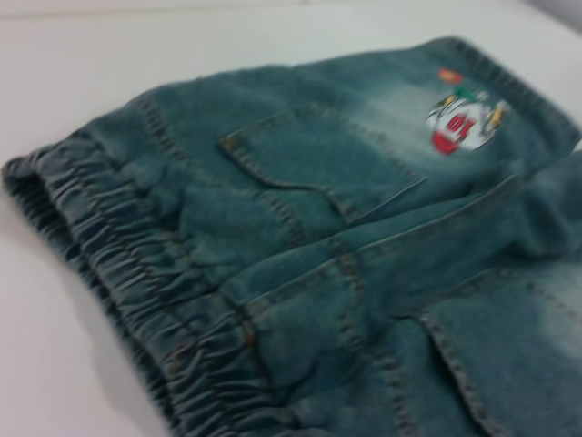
pixel (x=436, y=158) ↔ pixel (x=536, y=96) distance (inches):
7.6
pixel (x=478, y=416) depth value (inches):
11.0
pixel (x=436, y=158) observed depth (inches):
17.8
distance camera to pixel (x=313, y=349) (inches):
10.6
lens-to-pixel (x=162, y=386) distance (inches):
9.7
